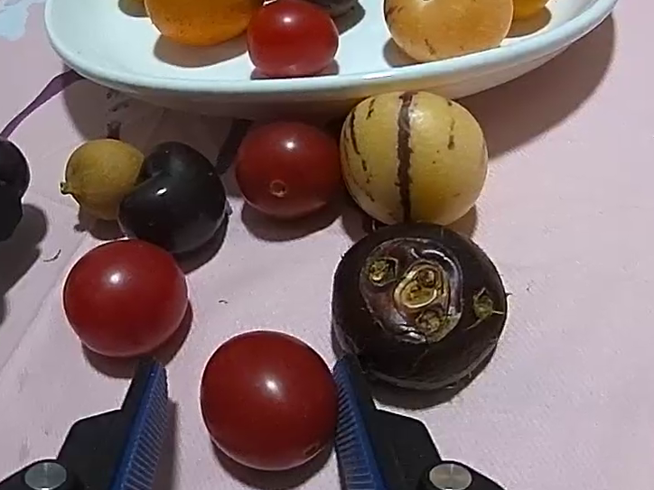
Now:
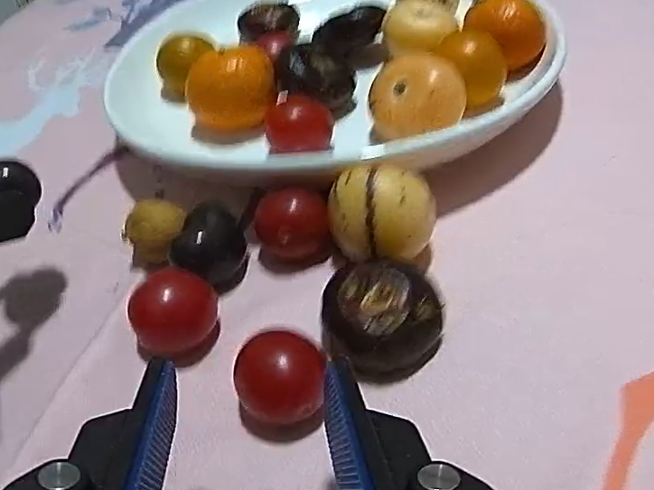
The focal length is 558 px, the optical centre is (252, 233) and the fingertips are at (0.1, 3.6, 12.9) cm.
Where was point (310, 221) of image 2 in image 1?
[313, 167]
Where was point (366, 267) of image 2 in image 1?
[397, 239]
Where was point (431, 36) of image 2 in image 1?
out of view
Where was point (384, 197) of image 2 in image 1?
[425, 137]
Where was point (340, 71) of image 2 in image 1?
out of view
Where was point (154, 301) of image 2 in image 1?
[98, 288]
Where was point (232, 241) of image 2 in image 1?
[205, 195]
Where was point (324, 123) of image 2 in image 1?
[327, 33]
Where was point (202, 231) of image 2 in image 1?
[164, 183]
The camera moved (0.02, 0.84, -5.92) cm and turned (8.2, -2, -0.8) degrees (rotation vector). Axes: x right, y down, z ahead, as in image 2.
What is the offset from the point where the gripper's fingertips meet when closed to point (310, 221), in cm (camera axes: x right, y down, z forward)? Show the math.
Match in image 1: (313, 167)
Lens distortion: small
Corrected for the turn = (313, 167) rotated by (-8.2, 2, 0.8) degrees = (333, 248)
Disparity in y = 248 − 221 = 27 px
Pixels from centre = 248 − 233 = 15 px
Depth = (focal length × move down − pixels from centre × move ahead) / disparity = (558 × 0.84 − 15 × (-5.92)) / 27 = (468.72 − (-88.8)) / 27 = 557.52 / 27 = 20.6 cm
Right of the camera = (x − centre x) × depth / focal length = (310 − 252) × 20.6 / 558 = 2.1 cm
Down from the camera = (y − centre y) × depth / focal length = (221 − 233) × 20.6 / 558 = -0.4 cm
Offset = (right, down, depth) − fingertips = (2.1, -0.4, 20.6) − (0.1, 3.6, 12.9) = (2.0, -4.0, 7.7) cm
Is that point where the fingertips would close? no
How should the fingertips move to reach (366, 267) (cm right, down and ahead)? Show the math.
Match in image 1: (397, 239)
Lens distortion: small
Corrected for the turn = (397, 239) rotated by (-8.2, 2, 0.8) degrees = (419, 322)
Disparity in y = 322 − 267 = 55 px
Pixels from centre = 322 − 233 = 89 px
Depth = (focal length × move down − pixels from centre × move ahead) / disparity = (558 × 0.84 − 89 × (-5.92)) / 55 = (468.72 − (-526.88)) / 55 = 995.6 / 55 = 18.1 cm
Right of the camera = (x − centre x) × depth / focal length = (366 − 252) × 18.1 / 558 = 3.7 cm
Down from the camera = (y − centre y) × depth / focal length = (267 − 233) × 18.1 / 558 = 1.1 cm
Offset = (right, down, depth) − fingertips = (3.7, 1.1, 18.1) − (0.1, 3.6, 12.9) = (3.6, -2.5, 5.2) cm
Is that point where the fingertips would close? no
